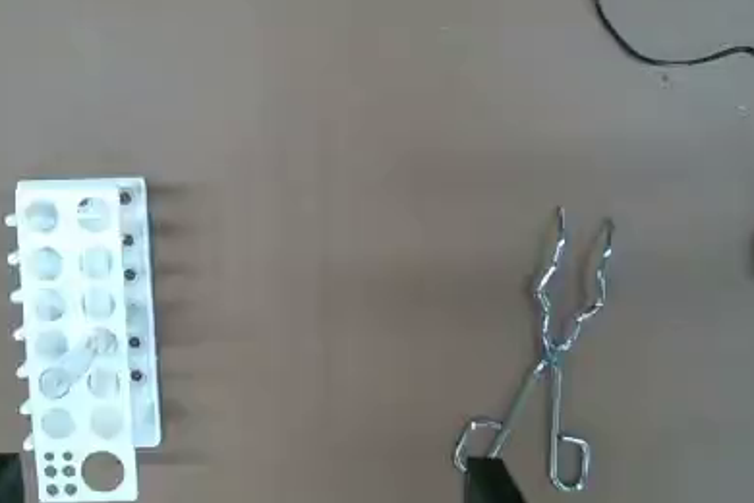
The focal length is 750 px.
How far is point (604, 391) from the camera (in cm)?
61.1
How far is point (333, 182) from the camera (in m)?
0.590
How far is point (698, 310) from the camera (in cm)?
60.2
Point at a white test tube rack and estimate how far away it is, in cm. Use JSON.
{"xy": [84, 339], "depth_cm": 51.0}
